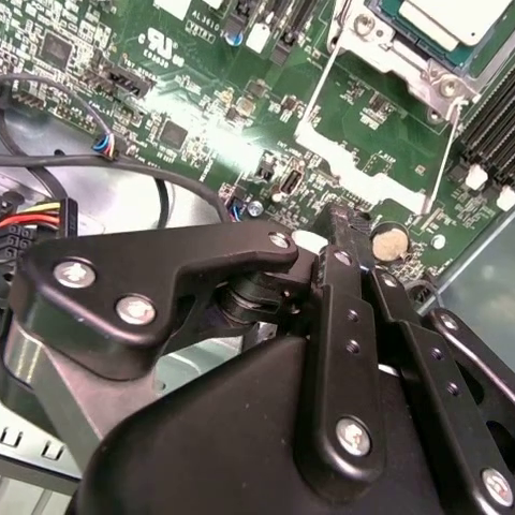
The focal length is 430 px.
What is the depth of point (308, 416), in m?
0.07
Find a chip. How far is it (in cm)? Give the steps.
Position in the image: (56, 50)
Edge pixels: (49, 63), (62, 38)
Span in pixels = √((62 - 49)² + (63 - 38)²) = 28 px
Actual span ≈ 1.2 cm
Distance = focal length × actual span / span in pixels = 430 × 1.2 / 28 = 18.4 cm
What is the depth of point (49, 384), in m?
0.07
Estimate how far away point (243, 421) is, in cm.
6.5
